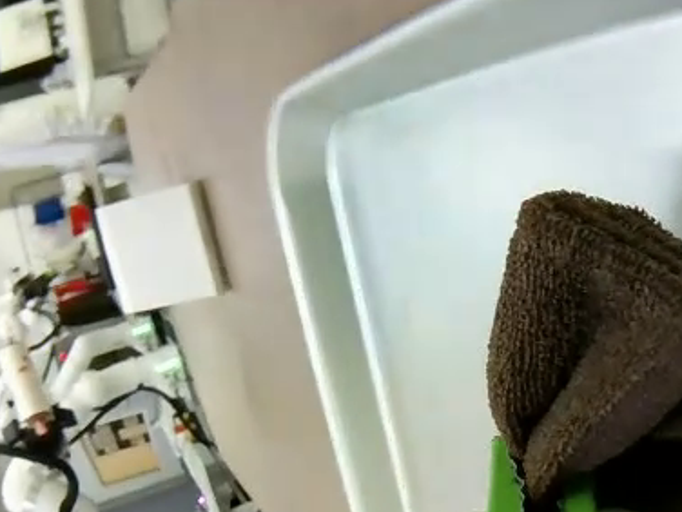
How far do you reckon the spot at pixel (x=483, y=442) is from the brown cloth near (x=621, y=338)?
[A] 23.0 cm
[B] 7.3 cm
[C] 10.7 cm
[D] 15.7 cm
D
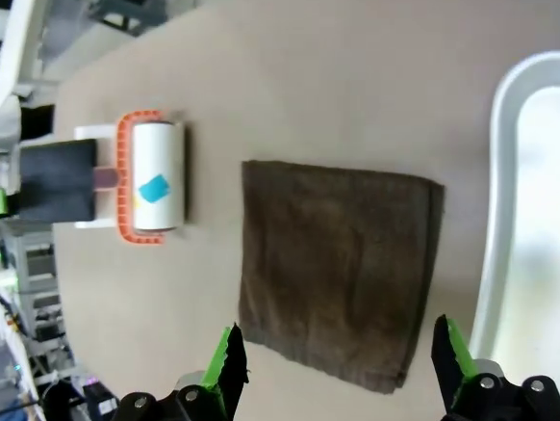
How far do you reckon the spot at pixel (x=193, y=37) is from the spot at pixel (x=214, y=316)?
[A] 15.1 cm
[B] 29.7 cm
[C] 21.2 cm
B
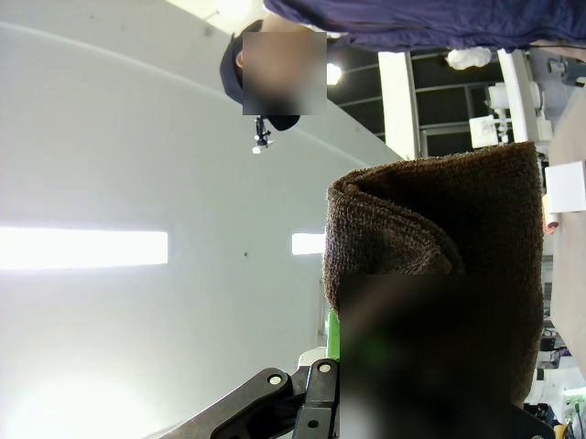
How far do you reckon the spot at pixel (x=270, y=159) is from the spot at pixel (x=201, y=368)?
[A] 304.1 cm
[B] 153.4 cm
B
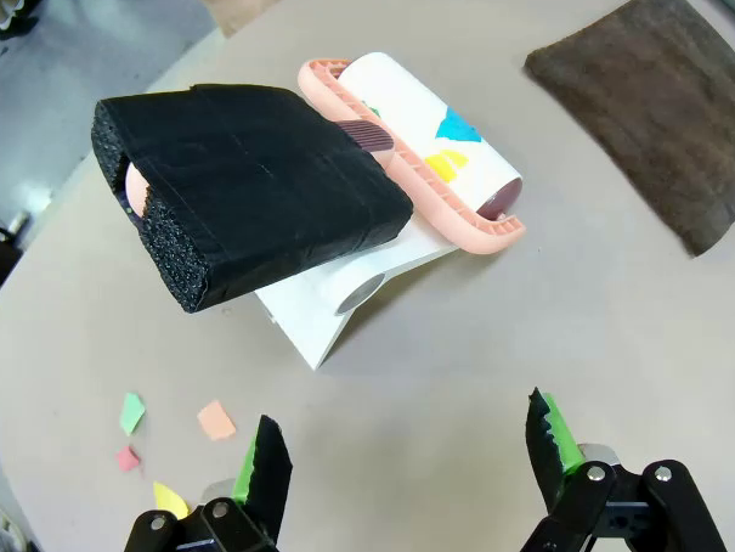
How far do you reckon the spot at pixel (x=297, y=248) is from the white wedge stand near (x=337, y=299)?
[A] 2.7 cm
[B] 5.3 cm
B
